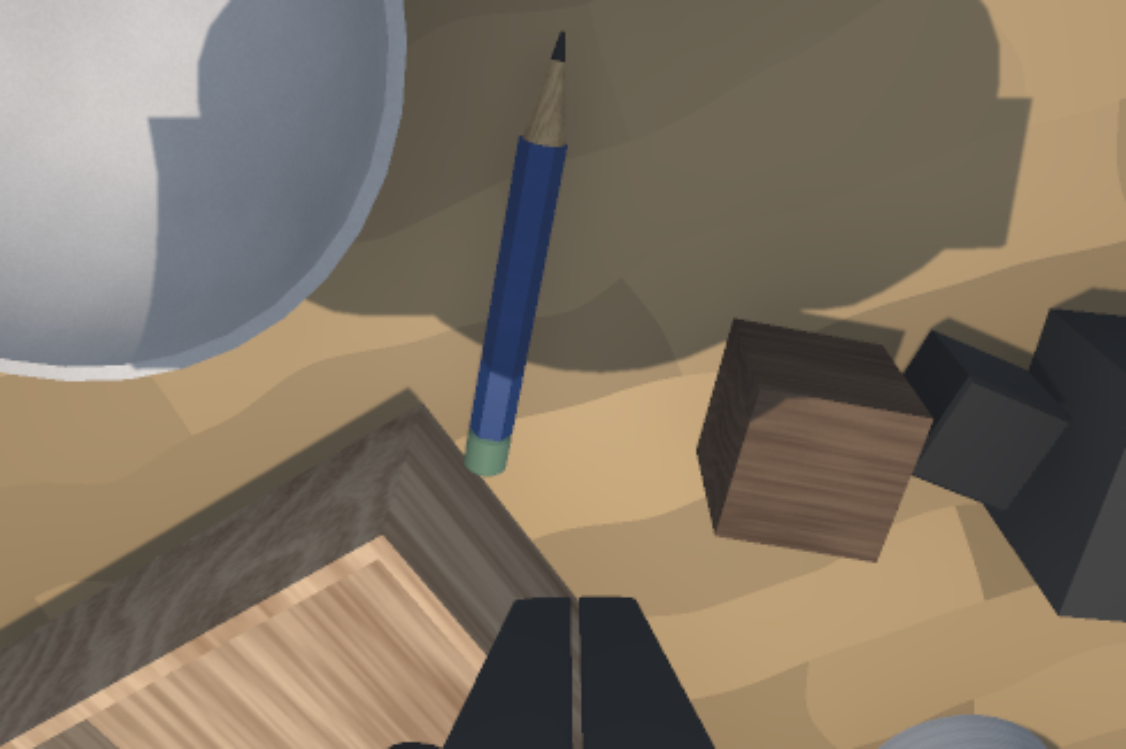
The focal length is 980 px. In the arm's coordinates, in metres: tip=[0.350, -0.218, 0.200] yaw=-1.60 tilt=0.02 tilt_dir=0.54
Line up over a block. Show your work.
Block: pixel (807, 442)
Spot straight below the gripper: (575, 297)
Error right in the image ≈ 0.048 m
Error up in the image ≈ -0.019 m
Image right, in the arm's axes = (cos(yaw), sin(yaw)) = (cos(-1.60), sin(-1.60)) = (-0.029, -1.000)
Image up, in the arm's axes = (-sin(yaw), cos(yaw)) = (1.000, -0.029)
Move = error right × image right + error up × image up = 0.048 × (-0.029, -1.000) + (-0.019) × (1.000, -0.029) = (-0.020, -0.047) m
Goal = tip + move = (0.350, -0.218) + (-0.020, -0.047) = (0.330, -0.265) m
Length of the move = √((-0.020)² + (-0.047)²) = 0.051 m
Lined up already (within 0.02 m)? 0.051 ≥ 0.02, so no
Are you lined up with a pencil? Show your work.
Pencil: pixel (520, 272)
Spot straight below the gripper: (575, 297)
Error right in the image ≈ -0.011 m
Error up in the image ≈ 0.010 m
Image right, in the arm's axes = (cos(yaw), sin(yaw)) = (cos(-1.60), sin(-1.60)) = (-0.029, -1.000)
Image up, in the arm's axes = (-sin(yaw), cos(yaw)) = (1.000, -0.029)
Move = error right × image right + error up × image up = -0.011 × (-0.029, -1.000) + 0.010 × (1.000, -0.029) = (0.010, 0.011) m
Goal = tip + move = (0.350, -0.218) + (0.010, 0.011) = (0.360, -0.207) m
Length of the move = √(0.010² + 0.011²) = 0.015 m
Lined up (within 0.02 m)? 0.015 < 0.02, so yes
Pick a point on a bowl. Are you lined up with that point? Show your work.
Bowl: pixel (104, 139)
Spot straight below the gripper: (575, 297)
Error right in the image ≈ -0.099 m
Error up in the image ≈ 0.039 m
Image right, in the arm's axes = (cos(yaw), sin(yaw)) = (cos(-1.60), sin(-1.60)) = (-0.029, -1.000)
Image up, in the arm's axes = (-sin(yaw), cos(yaw)) = (1.000, -0.029)
Move = error right × image right + error up × image up = -0.099 × (-0.029, -1.000) + 0.039 × (1.000, -0.029) = (0.042, 0.098) m
Goal = tip + move = (0.350, -0.218) + (0.042, 0.098) = (0.392, -0.120) m
Length of the move = √(0.042² + 0.098²) = 0.107 m
Lined up (within 0.02 m)? 0.107 ≥ 0.02, so no
